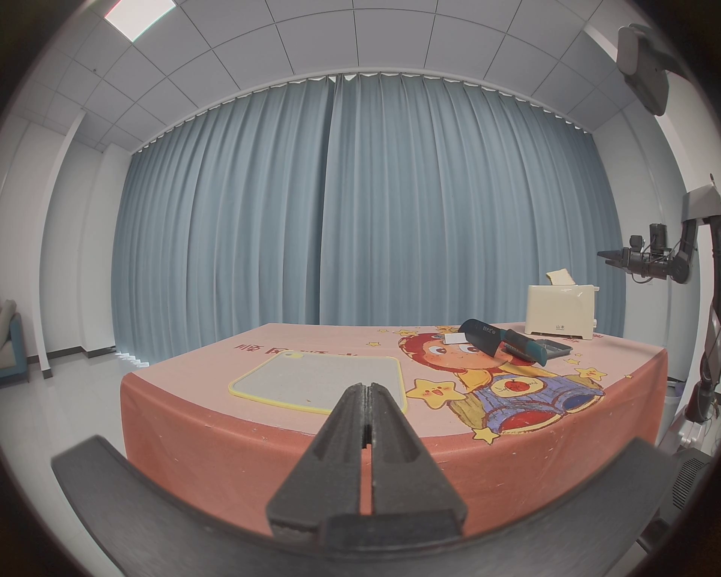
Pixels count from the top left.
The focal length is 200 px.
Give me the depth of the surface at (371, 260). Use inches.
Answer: 48.8 inches.
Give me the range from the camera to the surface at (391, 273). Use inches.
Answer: 47.5 inches.
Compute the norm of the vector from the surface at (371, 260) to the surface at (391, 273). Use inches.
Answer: 6.1 inches.
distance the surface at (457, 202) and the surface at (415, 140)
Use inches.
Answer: 22.0 inches.
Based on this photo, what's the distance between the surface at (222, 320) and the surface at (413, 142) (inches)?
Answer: 76.2 inches.
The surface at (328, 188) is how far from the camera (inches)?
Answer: 46.6 inches.
